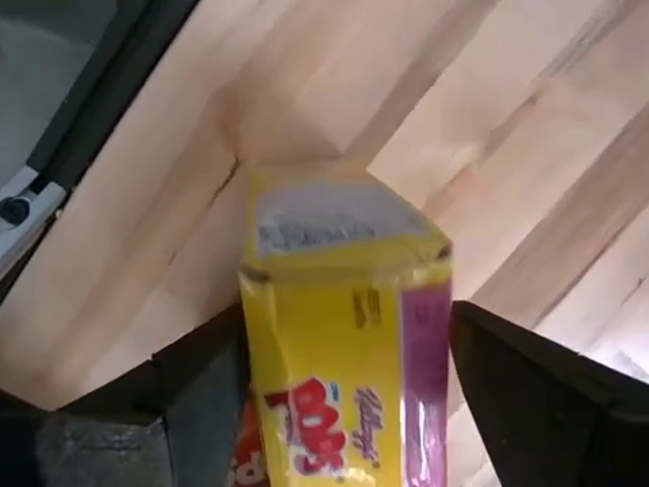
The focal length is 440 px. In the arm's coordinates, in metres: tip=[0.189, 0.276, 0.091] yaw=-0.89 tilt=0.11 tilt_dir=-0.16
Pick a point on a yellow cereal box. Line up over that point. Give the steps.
Yellow cereal box: at (345, 338)
Going straight down, the gripper lands at: (358, 319)
Error right in the image ~ -0.007 m
Error up in the image ~ 0.008 m (measured in the arm's xy plane; from this camera angle, the point appears below the landing spot)
Image right, in the arm's axes = (cos(yaw), sin(yaw)) = (cos(-0.89), sin(-0.89)) = (0.629, -0.777)
Image up, in the arm's axes = (-sin(yaw), cos(yaw)) = (0.777, 0.629)
Move = error right * image right + error up * image up = -0.007 * (0.629, -0.777) + 0.008 * (0.777, 0.629) = (0.002, 0.010) m
Goal = tip + move = (0.189, 0.276) + (0.002, 0.010) = (0.191, 0.286) m
Distance to move = sqrt(0.002**2 + 0.010**2) = 0.010 m
Already lined up (within 0.02 m)? 0.010 < 0.02, so yes
